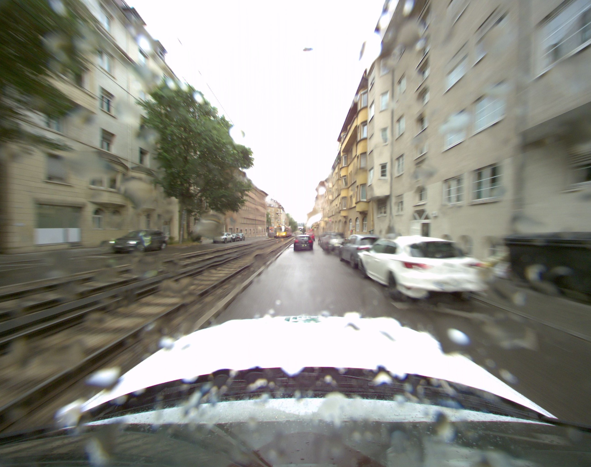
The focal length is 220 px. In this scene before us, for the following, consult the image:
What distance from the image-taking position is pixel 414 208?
1327 cm

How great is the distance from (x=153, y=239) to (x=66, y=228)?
17.2 feet

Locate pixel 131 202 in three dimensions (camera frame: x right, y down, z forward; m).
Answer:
(-15.92, -2.79, 20.92)

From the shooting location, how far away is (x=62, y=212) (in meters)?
16.6

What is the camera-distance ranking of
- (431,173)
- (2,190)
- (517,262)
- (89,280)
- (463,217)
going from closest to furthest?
(517,262), (89,280), (463,217), (431,173), (2,190)

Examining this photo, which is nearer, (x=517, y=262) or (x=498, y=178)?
(x=517, y=262)

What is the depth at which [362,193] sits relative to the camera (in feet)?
77.2

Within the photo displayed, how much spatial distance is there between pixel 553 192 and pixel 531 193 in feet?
1.90

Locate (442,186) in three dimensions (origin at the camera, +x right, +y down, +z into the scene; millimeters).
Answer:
(6877, -2144, 10616)

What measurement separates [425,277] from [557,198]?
4788 mm

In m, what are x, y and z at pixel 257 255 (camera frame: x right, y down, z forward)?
(-2.99, 1.67, 15.73)

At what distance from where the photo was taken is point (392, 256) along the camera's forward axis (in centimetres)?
529

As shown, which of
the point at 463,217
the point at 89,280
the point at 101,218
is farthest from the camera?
the point at 101,218

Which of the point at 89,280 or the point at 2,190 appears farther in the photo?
the point at 2,190

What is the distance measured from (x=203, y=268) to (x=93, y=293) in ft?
11.6

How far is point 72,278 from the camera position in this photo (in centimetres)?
736

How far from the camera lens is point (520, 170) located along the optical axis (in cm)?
679

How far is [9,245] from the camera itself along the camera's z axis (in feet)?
40.7

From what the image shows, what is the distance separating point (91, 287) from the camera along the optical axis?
658cm

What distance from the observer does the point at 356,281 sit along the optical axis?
7011 mm

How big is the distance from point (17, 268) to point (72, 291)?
6183mm

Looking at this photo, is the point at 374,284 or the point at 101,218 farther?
the point at 101,218

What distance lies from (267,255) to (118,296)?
1003cm
